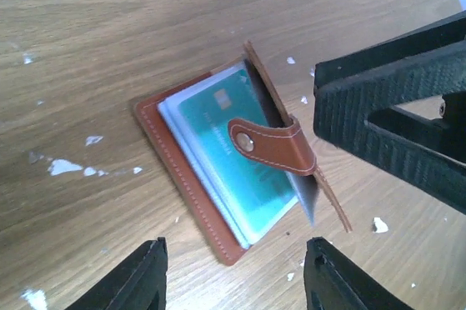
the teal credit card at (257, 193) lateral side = right
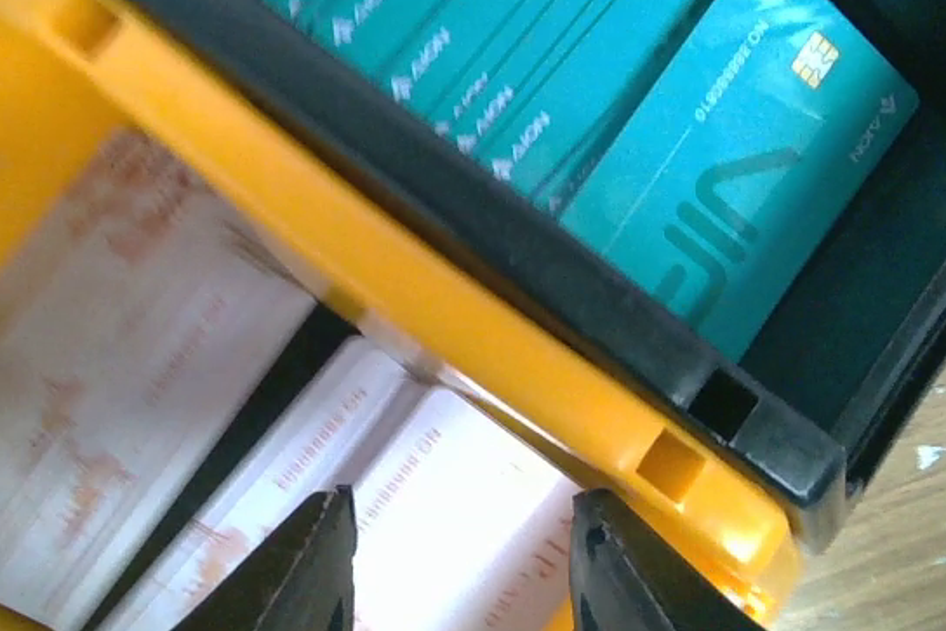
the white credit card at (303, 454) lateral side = left
